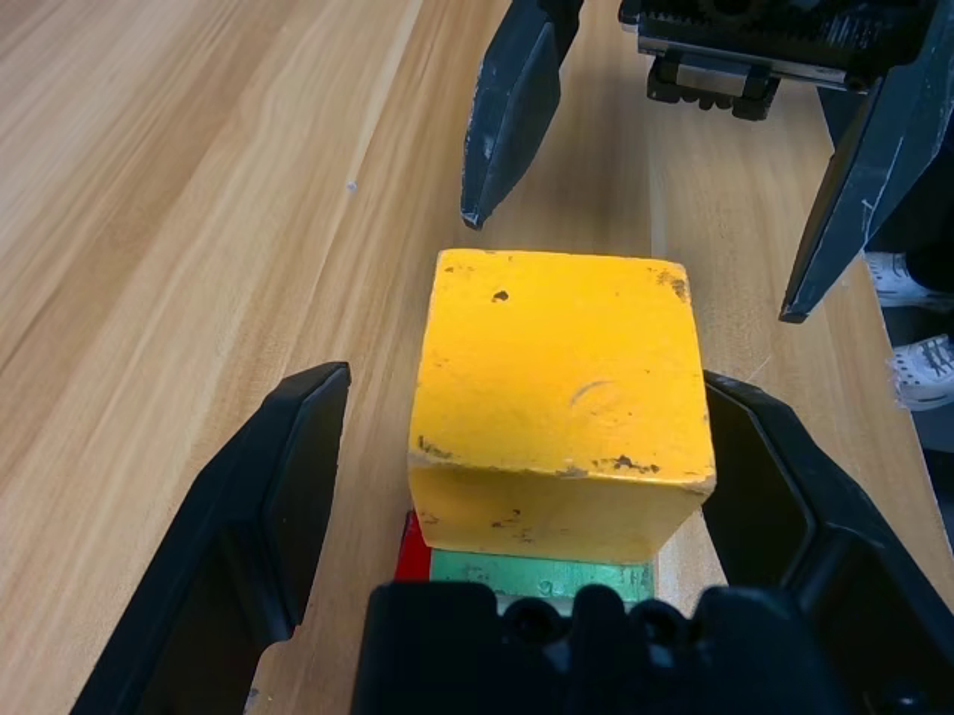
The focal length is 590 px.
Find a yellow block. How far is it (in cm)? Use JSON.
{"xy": [558, 398], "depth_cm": 8.3}
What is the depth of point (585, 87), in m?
0.32
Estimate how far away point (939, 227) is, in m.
1.11
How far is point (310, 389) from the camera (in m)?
0.11
